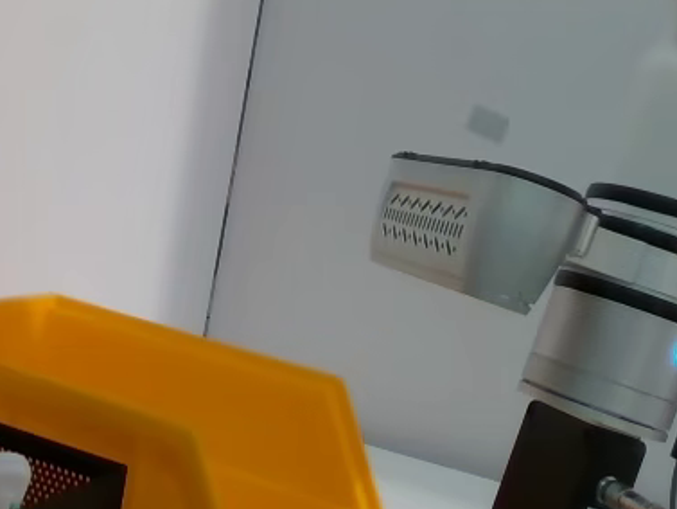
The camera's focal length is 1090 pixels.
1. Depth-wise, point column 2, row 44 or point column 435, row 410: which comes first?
point column 2, row 44
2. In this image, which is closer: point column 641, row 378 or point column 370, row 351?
point column 641, row 378
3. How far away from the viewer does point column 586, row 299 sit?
0.370 m
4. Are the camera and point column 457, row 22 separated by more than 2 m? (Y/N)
N
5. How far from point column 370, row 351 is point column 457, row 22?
0.253 m
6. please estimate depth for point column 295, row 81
0.846 m
